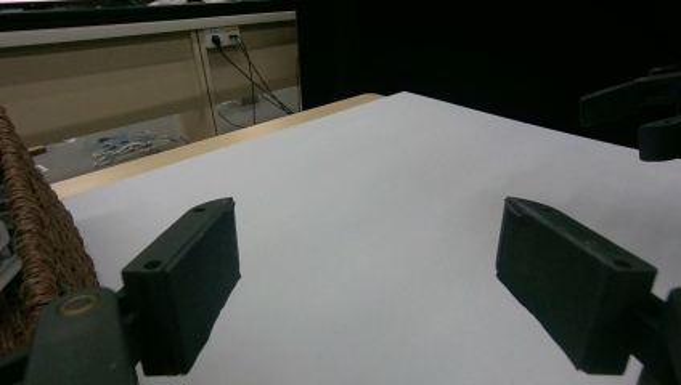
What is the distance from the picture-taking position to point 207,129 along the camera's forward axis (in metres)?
1.707

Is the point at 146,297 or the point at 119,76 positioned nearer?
the point at 146,297

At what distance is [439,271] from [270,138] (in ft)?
1.092

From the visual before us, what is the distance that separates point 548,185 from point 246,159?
1.219 feet

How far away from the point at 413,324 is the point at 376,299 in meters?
0.033

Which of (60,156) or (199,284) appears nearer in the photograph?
(199,284)

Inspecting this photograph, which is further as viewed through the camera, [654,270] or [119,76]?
[119,76]

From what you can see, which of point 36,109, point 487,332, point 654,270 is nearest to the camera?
point 654,270

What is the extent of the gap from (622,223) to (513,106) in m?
0.718

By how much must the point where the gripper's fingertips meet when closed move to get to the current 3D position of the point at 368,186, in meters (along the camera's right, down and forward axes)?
(0.023, -0.014, 0.286)

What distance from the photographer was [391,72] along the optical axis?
1.283 metres

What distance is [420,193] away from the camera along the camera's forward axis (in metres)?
0.388

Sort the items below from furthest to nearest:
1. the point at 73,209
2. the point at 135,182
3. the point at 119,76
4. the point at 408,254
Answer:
the point at 119,76 → the point at 135,182 → the point at 73,209 → the point at 408,254

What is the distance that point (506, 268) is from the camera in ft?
0.312

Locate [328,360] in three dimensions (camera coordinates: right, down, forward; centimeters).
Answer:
(-0.8, 10.6, 22.0)

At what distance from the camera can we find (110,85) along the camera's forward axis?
1.347 metres

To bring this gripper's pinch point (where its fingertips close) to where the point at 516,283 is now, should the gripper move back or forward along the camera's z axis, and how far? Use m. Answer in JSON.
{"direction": "back", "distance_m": 0.022}

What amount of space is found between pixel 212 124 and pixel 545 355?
5.552ft

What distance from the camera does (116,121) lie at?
141.4 centimetres

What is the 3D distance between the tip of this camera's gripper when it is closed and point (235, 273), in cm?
4.5

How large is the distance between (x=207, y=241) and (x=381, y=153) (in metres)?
0.411

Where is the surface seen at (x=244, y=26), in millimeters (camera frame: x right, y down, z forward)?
(-426, -743, 1547)

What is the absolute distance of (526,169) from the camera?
43.3 cm

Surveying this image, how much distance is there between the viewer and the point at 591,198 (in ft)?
1.232

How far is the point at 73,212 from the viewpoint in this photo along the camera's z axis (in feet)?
1.170

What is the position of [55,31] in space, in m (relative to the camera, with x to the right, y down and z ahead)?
(-0.957, -0.543, 1.161)

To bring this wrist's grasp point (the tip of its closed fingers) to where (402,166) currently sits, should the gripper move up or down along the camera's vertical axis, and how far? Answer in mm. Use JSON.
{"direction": "up", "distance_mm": 41}
